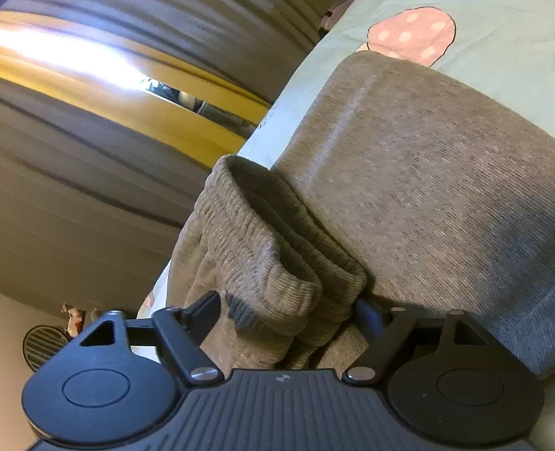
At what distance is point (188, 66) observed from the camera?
2.828ft

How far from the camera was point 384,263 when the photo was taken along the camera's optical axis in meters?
0.134

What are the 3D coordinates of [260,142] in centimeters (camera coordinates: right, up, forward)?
(-2.7, 12.7, 39.4)

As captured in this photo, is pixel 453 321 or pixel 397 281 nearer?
pixel 453 321

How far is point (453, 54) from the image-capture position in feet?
0.446

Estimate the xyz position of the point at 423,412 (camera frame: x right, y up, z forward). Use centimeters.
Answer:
(3.0, -3.8, 3.8)

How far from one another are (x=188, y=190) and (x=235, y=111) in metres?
0.415

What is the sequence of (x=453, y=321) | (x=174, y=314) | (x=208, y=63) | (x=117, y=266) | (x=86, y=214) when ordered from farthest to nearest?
(x=117, y=266) > (x=86, y=214) > (x=208, y=63) > (x=174, y=314) > (x=453, y=321)

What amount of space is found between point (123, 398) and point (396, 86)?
190 millimetres

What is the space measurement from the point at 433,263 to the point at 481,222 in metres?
0.031

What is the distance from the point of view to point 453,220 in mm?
106

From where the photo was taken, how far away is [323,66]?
0.306 meters

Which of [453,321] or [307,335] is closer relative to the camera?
[453,321]

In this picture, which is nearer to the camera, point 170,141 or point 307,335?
point 307,335

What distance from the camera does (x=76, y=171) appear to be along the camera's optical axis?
94.8cm

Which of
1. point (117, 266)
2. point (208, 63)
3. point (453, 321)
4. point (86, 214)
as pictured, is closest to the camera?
point (453, 321)

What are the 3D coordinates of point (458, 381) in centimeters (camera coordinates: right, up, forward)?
(4.3, -3.7, 4.4)

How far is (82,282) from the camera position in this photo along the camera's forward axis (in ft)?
4.279

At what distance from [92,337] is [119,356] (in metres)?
0.023

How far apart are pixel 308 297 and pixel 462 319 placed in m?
0.060

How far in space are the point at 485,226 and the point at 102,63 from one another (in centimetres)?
120.9

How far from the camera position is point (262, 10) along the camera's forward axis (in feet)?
2.645

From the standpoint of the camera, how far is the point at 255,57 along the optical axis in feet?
3.038
